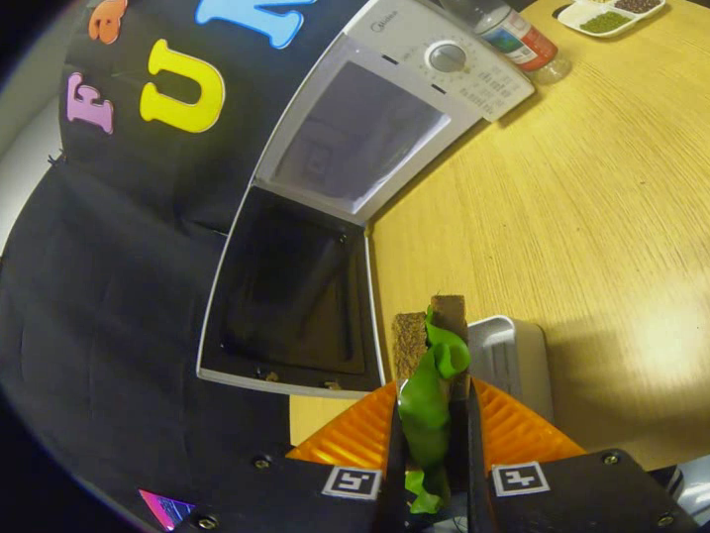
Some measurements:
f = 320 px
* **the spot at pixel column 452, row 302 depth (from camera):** 13.9 cm
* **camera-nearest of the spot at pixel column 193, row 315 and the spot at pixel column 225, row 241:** the spot at pixel column 193, row 315
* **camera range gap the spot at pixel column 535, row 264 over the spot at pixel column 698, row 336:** 14.3 cm
